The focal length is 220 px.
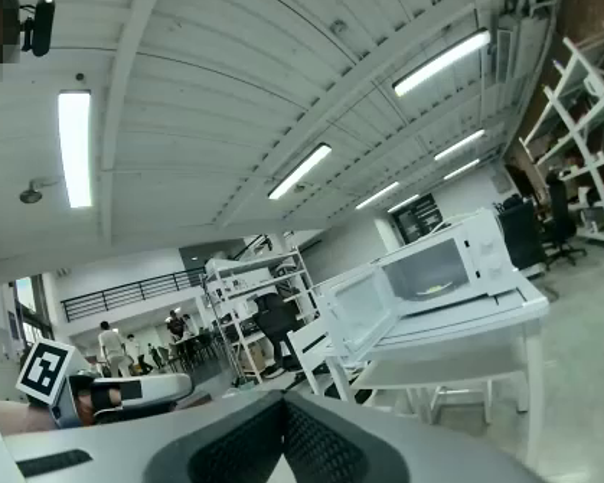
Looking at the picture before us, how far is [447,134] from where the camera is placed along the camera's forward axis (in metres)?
3.956

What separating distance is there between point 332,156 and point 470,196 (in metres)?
3.423

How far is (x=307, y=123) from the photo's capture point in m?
2.500

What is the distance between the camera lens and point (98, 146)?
1.369 meters

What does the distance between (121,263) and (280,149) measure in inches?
143.55

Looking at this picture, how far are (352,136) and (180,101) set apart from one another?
2454mm

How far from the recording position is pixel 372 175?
4.672 m

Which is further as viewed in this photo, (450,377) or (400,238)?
(400,238)

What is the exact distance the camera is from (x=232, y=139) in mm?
2376

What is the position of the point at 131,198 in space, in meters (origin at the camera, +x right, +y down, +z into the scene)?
(-2.070, -0.629, 2.288)

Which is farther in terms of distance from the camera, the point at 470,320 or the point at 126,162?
the point at 126,162

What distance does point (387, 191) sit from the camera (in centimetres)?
500.4

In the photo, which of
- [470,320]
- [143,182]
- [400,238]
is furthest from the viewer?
[400,238]

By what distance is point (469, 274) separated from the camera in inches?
24.53

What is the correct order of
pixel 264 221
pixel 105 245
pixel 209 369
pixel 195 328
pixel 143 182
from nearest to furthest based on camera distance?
pixel 143 182 < pixel 105 245 < pixel 209 369 < pixel 195 328 < pixel 264 221

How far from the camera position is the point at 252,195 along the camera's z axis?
334.3 cm

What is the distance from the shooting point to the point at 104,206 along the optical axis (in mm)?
1875

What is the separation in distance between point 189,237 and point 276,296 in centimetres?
234.5

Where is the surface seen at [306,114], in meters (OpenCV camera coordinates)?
(0.069, -1.487, 2.478)

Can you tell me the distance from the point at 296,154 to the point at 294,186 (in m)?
0.661

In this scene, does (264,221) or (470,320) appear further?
(264,221)

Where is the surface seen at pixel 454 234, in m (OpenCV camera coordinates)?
(0.492, -0.040, 0.647)

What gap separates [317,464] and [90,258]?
3727 millimetres
